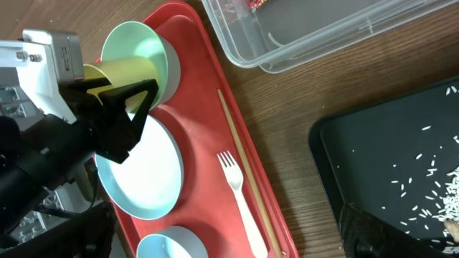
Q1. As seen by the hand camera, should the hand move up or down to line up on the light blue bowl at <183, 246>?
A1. The gripper should go down.

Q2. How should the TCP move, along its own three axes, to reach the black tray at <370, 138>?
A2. The hand-frame displacement from the fingertips to the black tray at <370, 138> is 15.0 cm right, 4.0 cm down and 14.7 cm forward.

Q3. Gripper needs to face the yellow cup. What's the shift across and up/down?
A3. Go 12.2 cm left and 1.8 cm up.

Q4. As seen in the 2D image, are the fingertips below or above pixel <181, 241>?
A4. In the 2D image, the fingertips are above pixel <181, 241>.

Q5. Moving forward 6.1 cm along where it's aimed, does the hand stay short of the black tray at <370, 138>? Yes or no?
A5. yes

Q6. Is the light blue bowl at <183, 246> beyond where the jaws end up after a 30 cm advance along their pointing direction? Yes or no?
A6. no

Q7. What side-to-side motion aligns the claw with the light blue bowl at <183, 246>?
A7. For the light blue bowl at <183, 246>: 6.3 cm left.

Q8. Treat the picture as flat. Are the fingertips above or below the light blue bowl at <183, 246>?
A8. The fingertips appear above the light blue bowl at <183, 246> in the picture.

